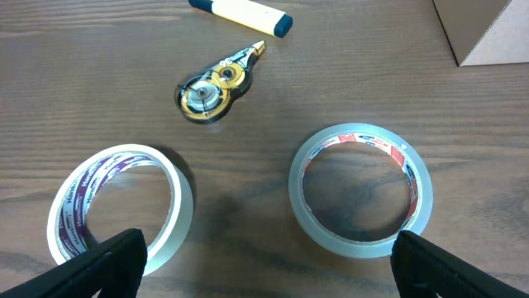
**How far past the fingertips, in the pointing direction, is the white tape roll @ (121, 157) in centimeters? Reply in plain English.**
In the pointing direction, the distance still to close between the jaws and the white tape roll @ (121, 157) is 10 cm.

**What's the horizontal offset of the white tape roll @ (121, 157) from the tool tip in this view in centimeters? Reply in plain English.**
The lateral offset of the white tape roll @ (121, 157) from the gripper fingertips is 11 cm left.

